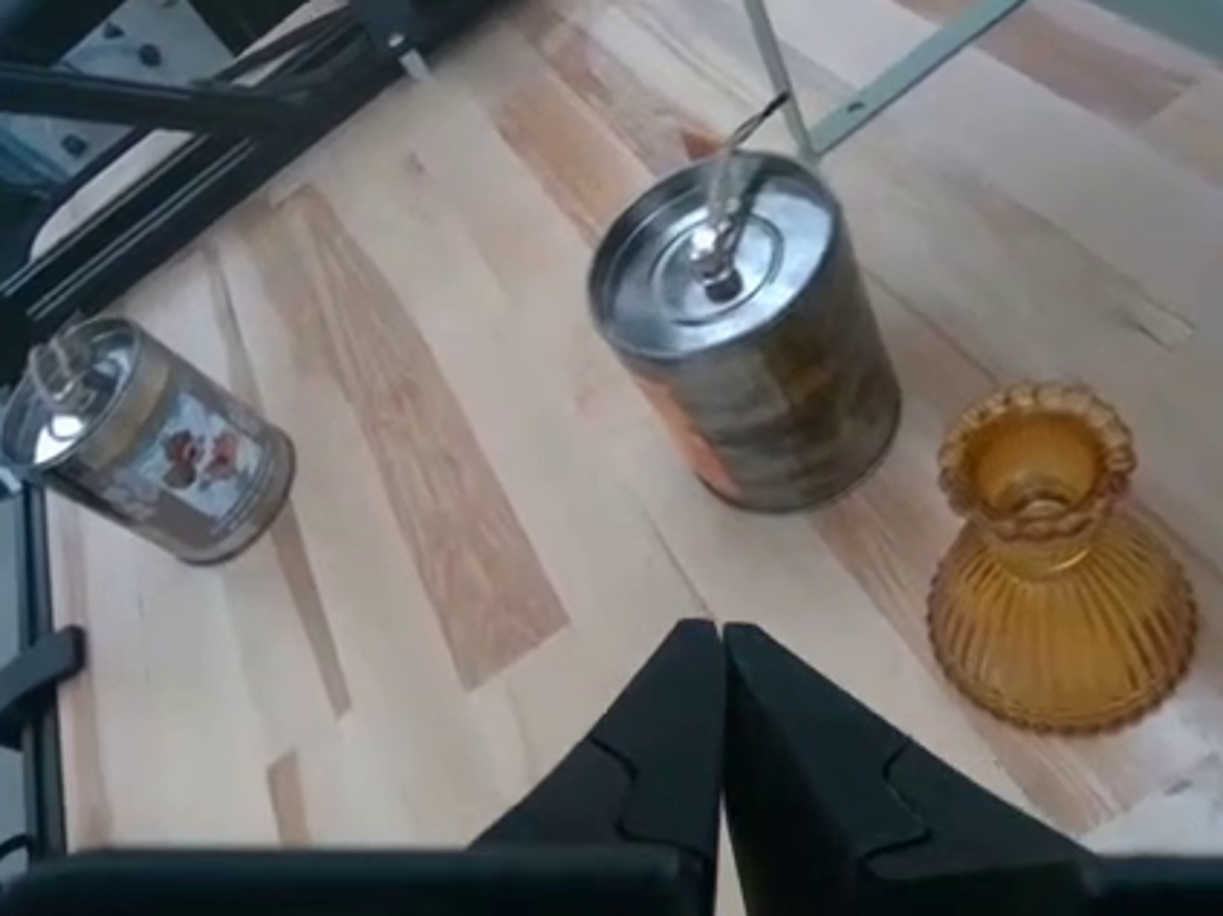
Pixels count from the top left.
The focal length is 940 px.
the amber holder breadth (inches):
2.4
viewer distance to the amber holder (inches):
8.2
